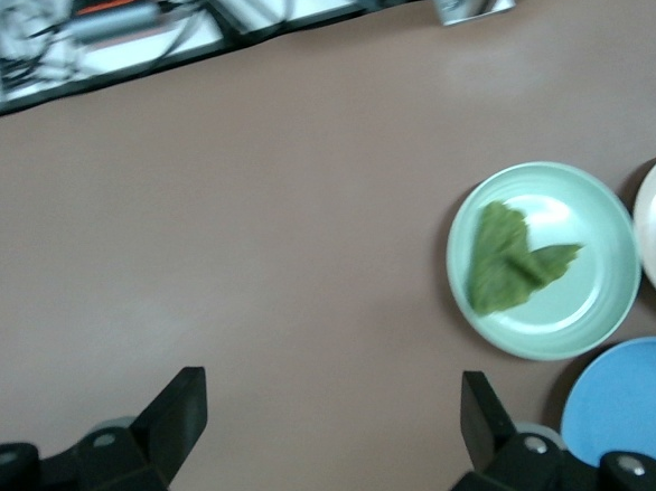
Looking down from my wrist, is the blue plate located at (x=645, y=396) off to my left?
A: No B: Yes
A
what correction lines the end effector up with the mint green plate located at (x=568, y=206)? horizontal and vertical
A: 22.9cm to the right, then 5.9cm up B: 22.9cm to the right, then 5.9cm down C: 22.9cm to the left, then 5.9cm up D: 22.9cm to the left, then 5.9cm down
A
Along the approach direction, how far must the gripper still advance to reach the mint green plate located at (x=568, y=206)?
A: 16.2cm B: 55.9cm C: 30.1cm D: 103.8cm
C
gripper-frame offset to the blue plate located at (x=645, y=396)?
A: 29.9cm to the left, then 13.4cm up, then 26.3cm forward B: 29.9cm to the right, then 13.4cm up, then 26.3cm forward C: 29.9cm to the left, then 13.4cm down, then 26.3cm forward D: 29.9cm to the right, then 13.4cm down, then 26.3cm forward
D
